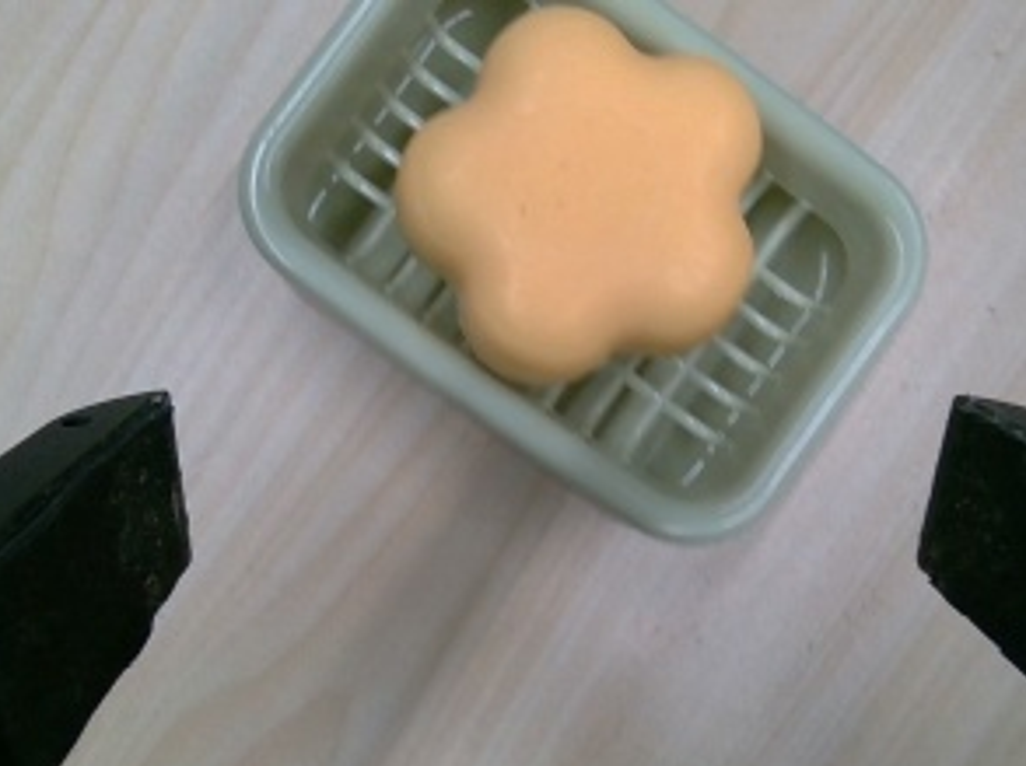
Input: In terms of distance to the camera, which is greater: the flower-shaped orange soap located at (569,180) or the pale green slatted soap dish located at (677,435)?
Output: the pale green slatted soap dish
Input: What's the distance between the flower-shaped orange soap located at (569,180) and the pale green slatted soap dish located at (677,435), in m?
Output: about 0.062 m
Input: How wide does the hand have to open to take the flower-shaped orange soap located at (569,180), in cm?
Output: about 5.7 cm
